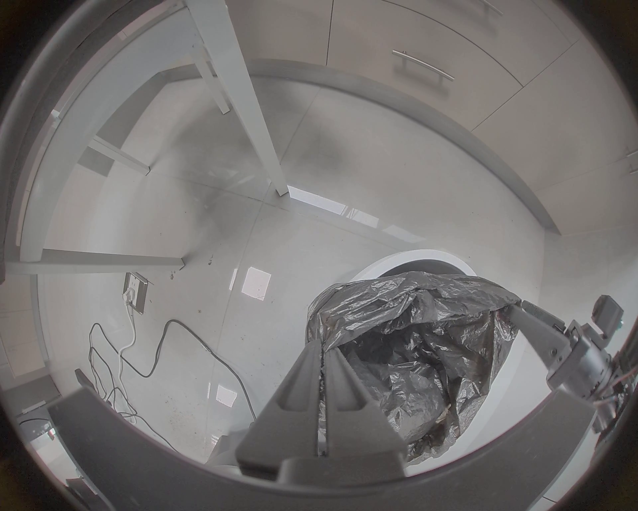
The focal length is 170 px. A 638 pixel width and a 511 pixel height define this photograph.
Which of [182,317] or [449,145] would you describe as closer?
[182,317]

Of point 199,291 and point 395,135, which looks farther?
point 395,135

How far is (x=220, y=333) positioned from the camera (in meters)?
0.379

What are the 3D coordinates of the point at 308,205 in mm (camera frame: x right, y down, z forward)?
(-23, -121, 408)

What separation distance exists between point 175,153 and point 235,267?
434mm

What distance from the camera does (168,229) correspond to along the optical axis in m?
0.387

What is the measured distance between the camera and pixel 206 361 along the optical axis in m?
0.371

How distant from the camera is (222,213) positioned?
0.398 m

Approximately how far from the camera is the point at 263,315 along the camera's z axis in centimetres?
38.8

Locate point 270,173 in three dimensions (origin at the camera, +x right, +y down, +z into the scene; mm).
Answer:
(-88, -152, 297)

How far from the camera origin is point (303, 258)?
1.315ft

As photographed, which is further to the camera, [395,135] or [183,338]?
[395,135]

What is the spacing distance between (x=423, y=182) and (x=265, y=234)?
1.505ft

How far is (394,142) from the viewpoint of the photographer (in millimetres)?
429

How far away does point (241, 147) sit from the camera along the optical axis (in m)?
0.408

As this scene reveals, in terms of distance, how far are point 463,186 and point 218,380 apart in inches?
37.27

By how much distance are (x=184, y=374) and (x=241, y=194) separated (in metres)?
0.546

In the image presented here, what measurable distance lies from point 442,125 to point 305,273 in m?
0.638

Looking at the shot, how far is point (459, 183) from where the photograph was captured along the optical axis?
0.434m

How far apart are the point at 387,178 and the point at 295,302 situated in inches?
15.69

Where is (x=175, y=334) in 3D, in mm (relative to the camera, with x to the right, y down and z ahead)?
(-401, 222, 371)
